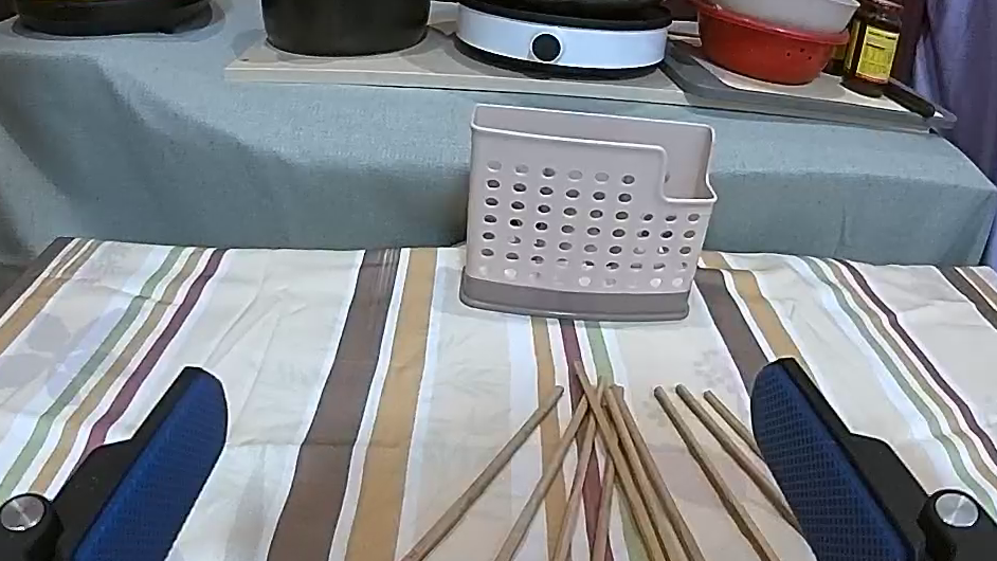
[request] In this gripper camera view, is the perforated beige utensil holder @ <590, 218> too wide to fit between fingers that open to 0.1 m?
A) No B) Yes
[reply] B) Yes
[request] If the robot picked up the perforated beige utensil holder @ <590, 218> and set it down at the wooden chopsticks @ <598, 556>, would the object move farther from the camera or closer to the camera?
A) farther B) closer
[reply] B) closer
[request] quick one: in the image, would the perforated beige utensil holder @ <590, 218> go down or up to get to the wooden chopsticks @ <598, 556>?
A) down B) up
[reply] A) down
